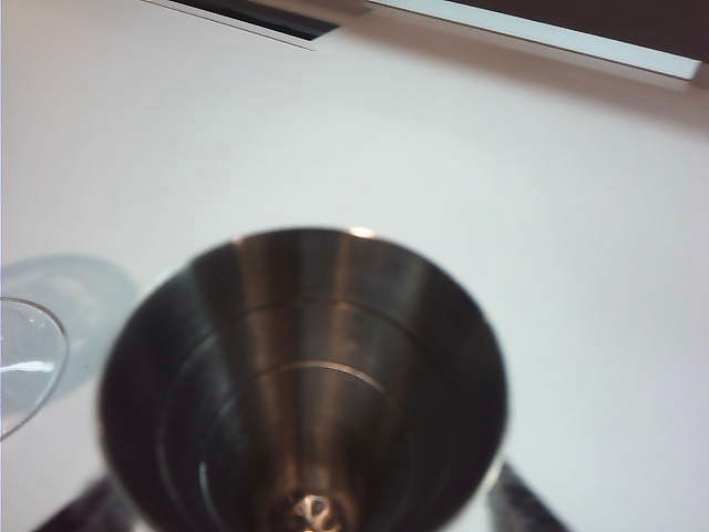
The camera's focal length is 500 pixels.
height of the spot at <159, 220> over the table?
0.0 cm.
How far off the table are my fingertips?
7.5 cm.
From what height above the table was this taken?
16.8 cm.
